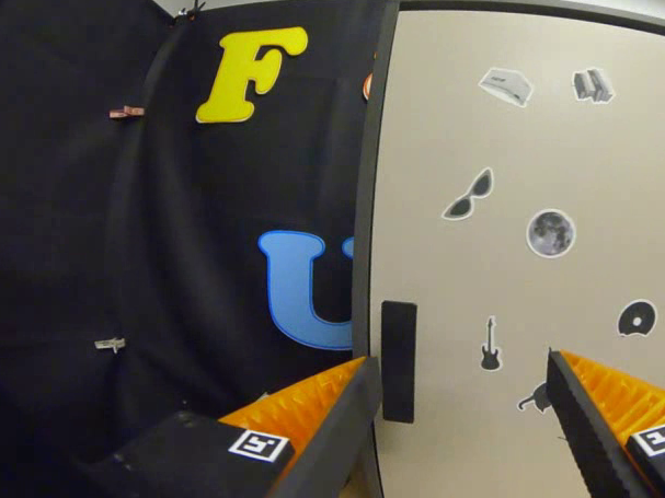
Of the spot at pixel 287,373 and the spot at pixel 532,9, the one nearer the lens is the spot at pixel 532,9.
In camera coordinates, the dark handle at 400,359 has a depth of 32.5 centimeters.
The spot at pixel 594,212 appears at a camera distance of 25.0 centimeters.
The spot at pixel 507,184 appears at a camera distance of 27.9 centimeters.
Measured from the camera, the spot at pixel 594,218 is 25.0 centimeters away.
